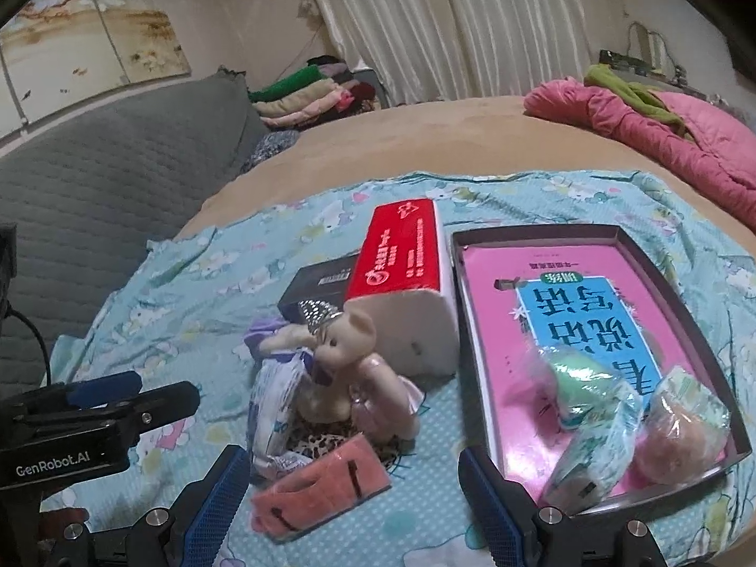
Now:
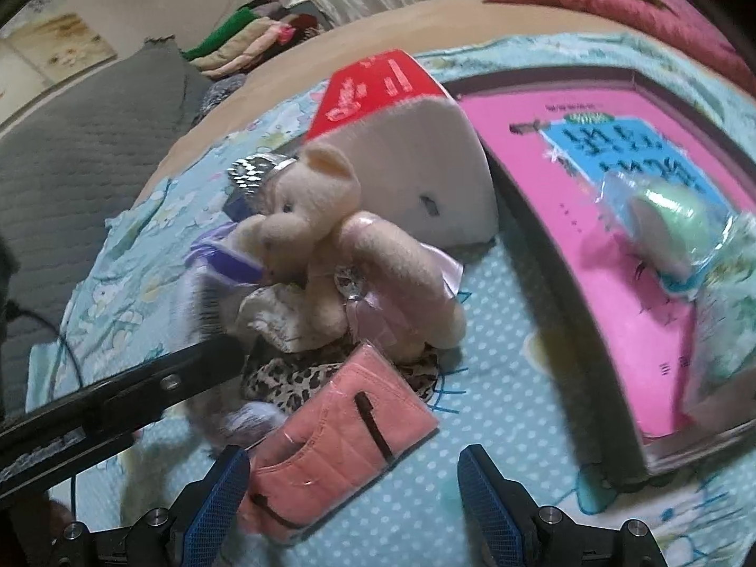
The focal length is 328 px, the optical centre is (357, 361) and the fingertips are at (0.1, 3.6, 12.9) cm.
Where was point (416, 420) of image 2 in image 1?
[379, 479]
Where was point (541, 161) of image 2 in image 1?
[507, 317]
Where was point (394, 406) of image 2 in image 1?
[368, 470]
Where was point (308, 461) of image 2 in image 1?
[313, 493]
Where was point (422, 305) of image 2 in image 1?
[396, 415]
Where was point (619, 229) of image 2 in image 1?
[539, 379]
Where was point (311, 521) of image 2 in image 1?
[303, 528]
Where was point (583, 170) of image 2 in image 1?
[534, 329]
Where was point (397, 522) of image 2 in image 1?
[356, 535]
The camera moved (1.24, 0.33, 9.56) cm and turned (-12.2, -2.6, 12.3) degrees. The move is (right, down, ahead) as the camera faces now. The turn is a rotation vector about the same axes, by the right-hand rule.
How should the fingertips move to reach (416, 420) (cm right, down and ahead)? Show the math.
In image 1: (379, 479)
Lens distortion: too large to triangulate
Estimated depth ~ 12.4 cm
Right of the camera = (x - centre x) * depth / focal length = (416 - 357) * 12.4 / 328 = 2.2 cm
Down from the camera = (y - centre y) * depth / focal length = (420 - 361) * 12.4 / 328 = 2.2 cm
From the fingertips = (right, down, depth) - fingertips = (2.2, 2.2, 12.4) - (0.1, 3.6, 12.9) = (2.1, -1.4, -0.5) cm
Would closing now pinch that exact spot? maybe
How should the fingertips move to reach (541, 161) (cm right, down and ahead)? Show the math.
In image 1: (507, 317)
Lens distortion: too large to triangulate
Estimated depth ~ 15.5 cm
Right of the camera ~ 11.8 cm
Down from the camera ~ -12.8 cm
From the fingertips = (right, down, depth) - fingertips = (11.8, -12.8, 15.5) - (0.1, 3.6, 12.9) = (11.7, -16.4, 2.6) cm
Would closing now pinch that exact spot? no
